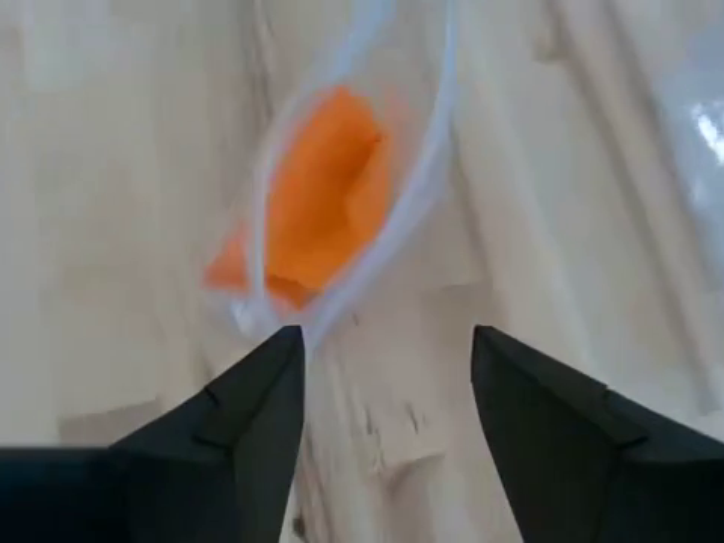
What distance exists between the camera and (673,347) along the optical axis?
0.990ft

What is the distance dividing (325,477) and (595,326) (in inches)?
7.03

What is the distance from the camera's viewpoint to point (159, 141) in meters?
0.259

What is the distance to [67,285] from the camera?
230mm

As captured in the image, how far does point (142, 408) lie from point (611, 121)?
33.9cm

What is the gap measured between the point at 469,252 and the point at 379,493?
0.456 ft

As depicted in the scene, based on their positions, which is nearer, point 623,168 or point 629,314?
point 629,314

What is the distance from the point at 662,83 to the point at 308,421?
34.4 centimetres

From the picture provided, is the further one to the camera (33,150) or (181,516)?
(33,150)

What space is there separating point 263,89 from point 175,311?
137mm

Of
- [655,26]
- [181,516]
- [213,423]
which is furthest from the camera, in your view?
[655,26]

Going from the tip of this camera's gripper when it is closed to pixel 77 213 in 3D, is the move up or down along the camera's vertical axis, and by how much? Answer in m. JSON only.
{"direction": "up", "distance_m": 0.047}

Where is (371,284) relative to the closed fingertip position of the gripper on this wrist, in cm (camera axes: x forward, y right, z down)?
(15.7, -0.2, -1.1)

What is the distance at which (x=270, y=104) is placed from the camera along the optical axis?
281 mm

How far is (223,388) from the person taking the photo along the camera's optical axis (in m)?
0.073

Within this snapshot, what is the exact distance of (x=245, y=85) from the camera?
28.1 centimetres

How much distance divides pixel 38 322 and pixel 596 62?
0.382 m

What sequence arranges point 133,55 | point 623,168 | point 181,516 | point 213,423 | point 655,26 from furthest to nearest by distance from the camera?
point 655,26
point 623,168
point 133,55
point 213,423
point 181,516

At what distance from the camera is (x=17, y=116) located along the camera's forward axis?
0.245m

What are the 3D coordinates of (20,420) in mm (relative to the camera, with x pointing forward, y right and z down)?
(211, -151, 66)

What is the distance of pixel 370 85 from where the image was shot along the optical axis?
0.986 ft

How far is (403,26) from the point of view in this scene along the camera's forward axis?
12.54 inches

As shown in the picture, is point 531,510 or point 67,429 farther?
point 67,429

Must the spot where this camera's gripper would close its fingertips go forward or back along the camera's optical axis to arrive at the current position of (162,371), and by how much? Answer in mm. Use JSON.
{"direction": "forward", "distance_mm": 120}

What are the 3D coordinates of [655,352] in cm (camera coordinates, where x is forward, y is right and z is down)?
(29.8, 17.6, 4.8)

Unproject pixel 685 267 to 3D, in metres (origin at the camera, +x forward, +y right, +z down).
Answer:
(0.320, 0.208, -0.002)

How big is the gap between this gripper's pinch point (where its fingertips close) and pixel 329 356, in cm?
14.6
